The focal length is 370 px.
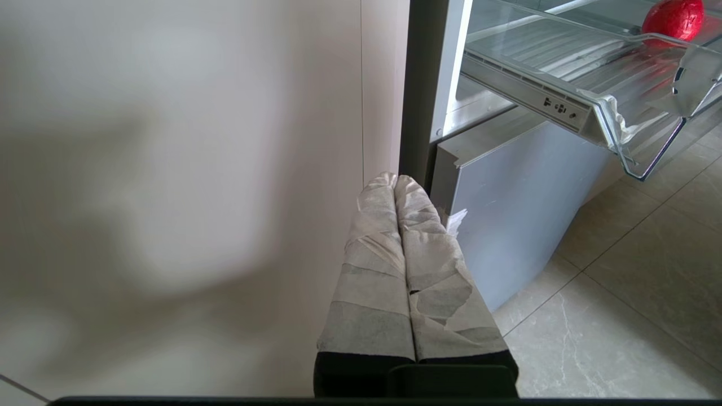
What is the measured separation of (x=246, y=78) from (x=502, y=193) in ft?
1.595

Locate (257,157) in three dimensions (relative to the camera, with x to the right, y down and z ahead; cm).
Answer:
(-11.3, -5.2, 40.9)

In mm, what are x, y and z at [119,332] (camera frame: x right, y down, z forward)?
(-286, 152, 440)

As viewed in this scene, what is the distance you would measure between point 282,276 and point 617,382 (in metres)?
1.110

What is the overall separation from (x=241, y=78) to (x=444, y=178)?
0.330 meters

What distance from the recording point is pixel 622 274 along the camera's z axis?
4.394 ft

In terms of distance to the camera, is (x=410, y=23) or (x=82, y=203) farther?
(x=410, y=23)

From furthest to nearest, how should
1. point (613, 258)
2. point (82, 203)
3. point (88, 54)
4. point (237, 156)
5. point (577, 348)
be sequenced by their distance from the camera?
point (613, 258)
point (577, 348)
point (237, 156)
point (82, 203)
point (88, 54)

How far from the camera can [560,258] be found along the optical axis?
138.4 centimetres

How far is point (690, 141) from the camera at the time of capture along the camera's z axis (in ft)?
6.040

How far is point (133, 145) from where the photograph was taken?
0.325 metres

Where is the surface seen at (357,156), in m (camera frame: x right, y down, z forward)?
(-0.004, -0.066, 0.509)

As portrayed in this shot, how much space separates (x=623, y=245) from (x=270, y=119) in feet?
5.048

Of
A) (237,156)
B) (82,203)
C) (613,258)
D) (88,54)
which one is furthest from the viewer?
(613,258)

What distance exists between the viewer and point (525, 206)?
0.779 metres

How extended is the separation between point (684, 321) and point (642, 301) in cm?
12.5

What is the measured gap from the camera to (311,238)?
1.819ft

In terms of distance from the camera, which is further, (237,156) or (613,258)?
(613,258)

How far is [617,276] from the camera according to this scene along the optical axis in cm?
133.5

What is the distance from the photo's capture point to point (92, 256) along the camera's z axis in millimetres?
363

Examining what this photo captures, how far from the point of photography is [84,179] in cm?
31.8

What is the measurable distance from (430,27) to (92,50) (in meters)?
0.345

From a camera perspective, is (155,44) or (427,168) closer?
(155,44)
